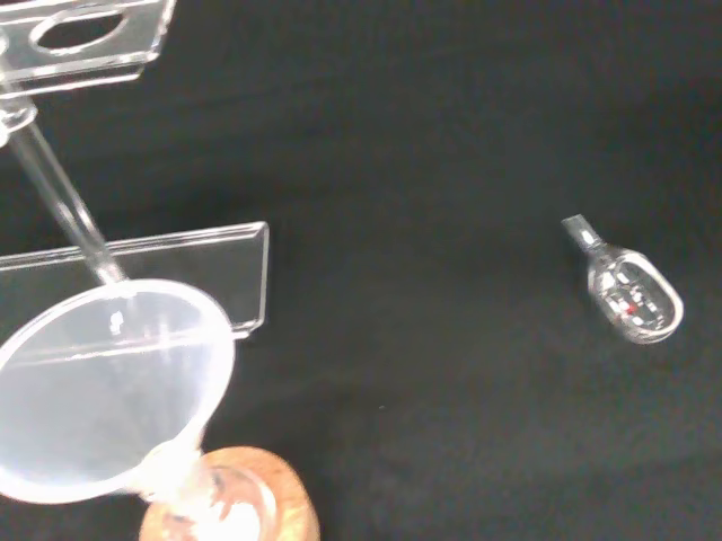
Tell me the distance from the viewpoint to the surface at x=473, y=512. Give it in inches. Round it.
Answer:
~13 in
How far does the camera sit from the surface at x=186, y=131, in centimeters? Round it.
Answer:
~59 cm
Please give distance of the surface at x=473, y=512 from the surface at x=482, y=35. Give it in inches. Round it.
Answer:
~18 in
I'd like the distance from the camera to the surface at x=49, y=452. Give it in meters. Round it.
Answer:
~0.23 m
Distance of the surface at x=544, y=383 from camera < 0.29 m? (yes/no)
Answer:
No
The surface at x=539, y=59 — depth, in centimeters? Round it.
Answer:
~60 cm
